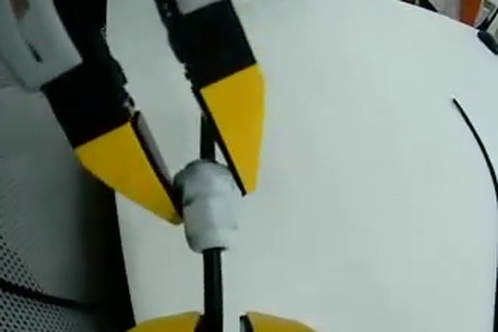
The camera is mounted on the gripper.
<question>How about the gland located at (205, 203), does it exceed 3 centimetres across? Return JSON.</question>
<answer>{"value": false}</answer>
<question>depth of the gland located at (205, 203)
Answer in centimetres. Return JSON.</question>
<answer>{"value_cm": 10.6}</answer>
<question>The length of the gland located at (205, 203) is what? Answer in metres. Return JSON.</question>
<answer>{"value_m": 0.032}</answer>
